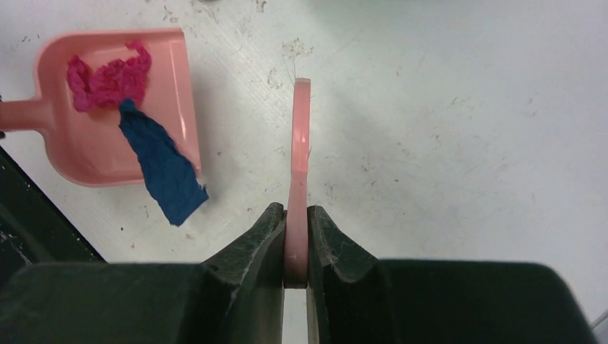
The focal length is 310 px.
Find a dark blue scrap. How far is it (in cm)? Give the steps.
Position in the image: (173, 188)
Edge pixels: (120, 104), (193, 211)
Apparent size = √((193 − 120)² + (211 − 104)²) = 130 px
True size ≈ 11.9 cm
Distance from the camera = focal length × true size / apparent size = 310 × 11.9 / 130 = 28.4 cm
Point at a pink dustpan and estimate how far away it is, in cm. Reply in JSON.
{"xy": [89, 152], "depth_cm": 29.1}
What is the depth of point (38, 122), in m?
0.263
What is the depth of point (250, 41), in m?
0.376
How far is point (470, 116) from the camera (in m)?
0.386
